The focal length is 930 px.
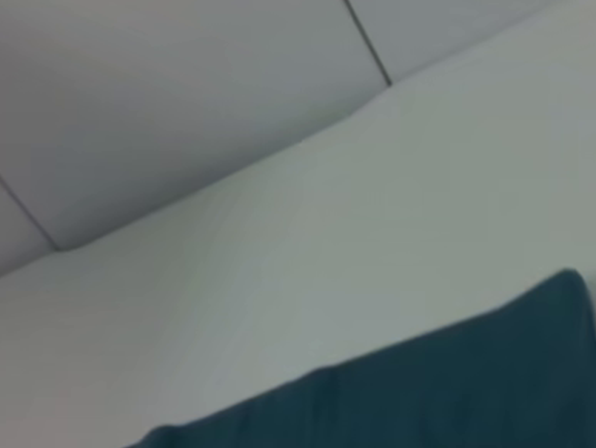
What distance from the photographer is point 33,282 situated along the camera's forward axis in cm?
95.6

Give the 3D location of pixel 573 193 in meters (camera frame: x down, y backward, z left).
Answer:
(-0.019, -0.564, -0.169)

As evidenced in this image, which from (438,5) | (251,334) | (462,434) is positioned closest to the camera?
(462,434)

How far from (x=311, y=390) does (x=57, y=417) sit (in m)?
0.239

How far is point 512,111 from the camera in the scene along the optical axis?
2.294 ft

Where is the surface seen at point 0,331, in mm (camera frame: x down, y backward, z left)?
(101, -891, 275)

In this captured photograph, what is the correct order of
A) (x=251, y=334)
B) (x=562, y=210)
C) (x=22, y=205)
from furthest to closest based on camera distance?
(x=22, y=205) → (x=251, y=334) → (x=562, y=210)

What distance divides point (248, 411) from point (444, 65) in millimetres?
415

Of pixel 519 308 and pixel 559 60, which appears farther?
pixel 559 60

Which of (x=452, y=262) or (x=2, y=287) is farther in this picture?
(x=2, y=287)

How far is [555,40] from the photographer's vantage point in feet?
2.489

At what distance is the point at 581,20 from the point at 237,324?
377mm

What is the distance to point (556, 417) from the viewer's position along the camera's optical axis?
0.416 metres

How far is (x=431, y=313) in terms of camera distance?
1.773 ft

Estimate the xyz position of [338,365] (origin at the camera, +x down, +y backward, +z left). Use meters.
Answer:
(0.084, -0.548, -0.024)

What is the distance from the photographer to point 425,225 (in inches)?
24.76

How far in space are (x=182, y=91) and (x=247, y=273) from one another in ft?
0.802

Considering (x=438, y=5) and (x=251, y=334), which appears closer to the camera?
(x=251, y=334)

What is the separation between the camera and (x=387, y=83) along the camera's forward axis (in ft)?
2.844

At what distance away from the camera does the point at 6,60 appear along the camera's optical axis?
893 mm

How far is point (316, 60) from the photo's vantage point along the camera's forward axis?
0.860 meters

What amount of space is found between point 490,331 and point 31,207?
609mm

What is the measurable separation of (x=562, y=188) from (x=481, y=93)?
0.652 ft
